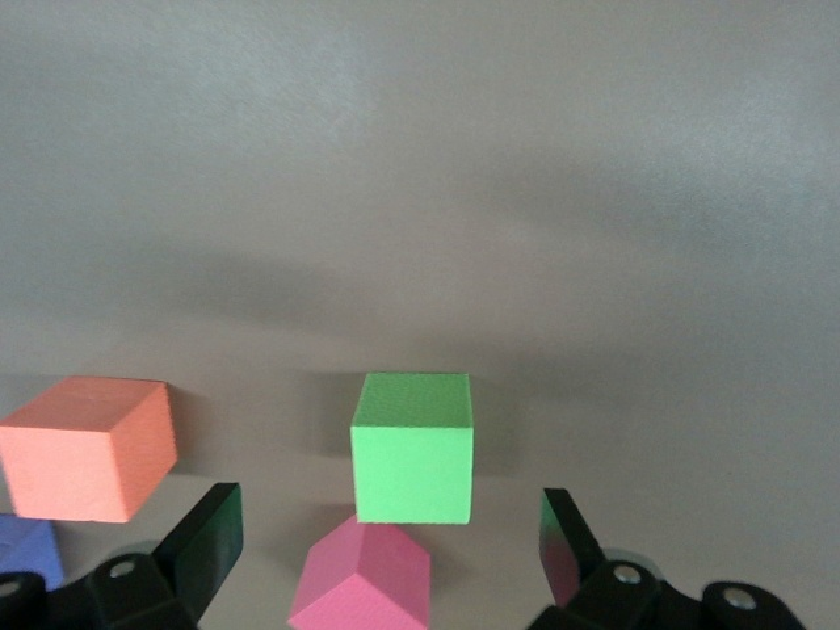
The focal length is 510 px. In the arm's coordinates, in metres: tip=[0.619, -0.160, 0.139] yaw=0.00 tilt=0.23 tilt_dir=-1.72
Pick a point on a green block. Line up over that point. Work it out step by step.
Green block: at (412, 446)
Spot straight below the gripper: (414, 348)
Gap right in the picture ≈ 0.002 m
Gap up in the picture ≈ -0.028 m
Picture right, in the arm's axes = (cos(yaw), sin(yaw)) = (cos(0.00), sin(0.00)) = (1.000, 0.000)
Picture up, in the arm's axes = (-sin(yaw), cos(yaw)) = (0.000, 1.000)
Move = gap right · picture right + gap up · picture up = 0.002 · (1.000, 0.000) + (-0.028) · (0.000, 1.000) = (0.002, -0.028) m
New position = tip + move = (0.619, -0.160) + (0.002, -0.028) = (0.621, -0.188) m
Length of the move = √(0.002² + (-0.028)²) = 0.028 m
Already lined up (within 0.02 m)? 0.028 ≥ 0.02, so no
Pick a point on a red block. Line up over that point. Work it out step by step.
Red block: at (361, 579)
Spot straight below the gripper: (414, 348)
Gap right in the picture ≈ -0.030 m
Gap up in the picture ≈ -0.120 m
Picture right, in the arm's axes = (cos(yaw), sin(yaw)) = (cos(0.00), sin(0.00)) = (1.000, 0.000)
Picture up, in the arm's axes = (-sin(yaw), cos(yaw)) = (0.000, 1.000)
Move = gap right · picture right + gap up · picture up = -0.030 · (1.000, 0.000) + (-0.120) · (0.000, 1.000) = (-0.030, -0.120) m
New position = tip + move = (0.619, -0.160) + (-0.030, -0.120) = (0.589, -0.280) m
Length of the move = √((-0.030)² + (-0.120)²) = 0.124 m
Already lined up (within 0.02 m)? 0.124 ≥ 0.02, so no
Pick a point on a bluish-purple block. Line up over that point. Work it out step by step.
Bluish-purple block: at (26, 551)
Spot straight below the gripper: (414, 348)
Gap right in the picture ≈ -0.265 m
Gap up in the picture ≈ -0.142 m
Picture right, in the arm's axes = (cos(yaw), sin(yaw)) = (cos(0.00), sin(0.00)) = (1.000, 0.000)
Picture up, in the arm's axes = (-sin(yaw), cos(yaw)) = (0.000, 1.000)
Move = gap right · picture right + gap up · picture up = -0.265 · (1.000, 0.000) + (-0.142) · (0.000, 1.000) = (-0.265, -0.142) m
New position = tip + move = (0.619, -0.160) + (-0.265, -0.142) = (0.354, -0.302) m
Length of the move = √((-0.265)² + (-0.142)²) = 0.301 m
Already lined up (within 0.02 m)? 0.301 ≥ 0.02, so no
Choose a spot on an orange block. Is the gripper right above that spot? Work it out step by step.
Orange block: at (89, 446)
Spot straight below the gripper: (414, 348)
Gap right in the picture ≈ -0.168 m
Gap up in the picture ≈ -0.033 m
Picture right, in the arm's axes = (cos(yaw), sin(yaw)) = (cos(0.00), sin(0.00)) = (1.000, 0.000)
Picture up, in the arm's axes = (-sin(yaw), cos(yaw)) = (0.000, 1.000)
Move = gap right · picture right + gap up · picture up = -0.168 · (1.000, 0.000) + (-0.033) · (0.000, 1.000) = (-0.168, -0.033) m
New position = tip + move = (0.619, -0.160) + (-0.168, -0.033) = (0.451, -0.193) m
Length of the move = √((-0.168)² + (-0.033)²) = 0.171 m
Lined up (within 0.02 m)? 0.171 ≥ 0.02, so no
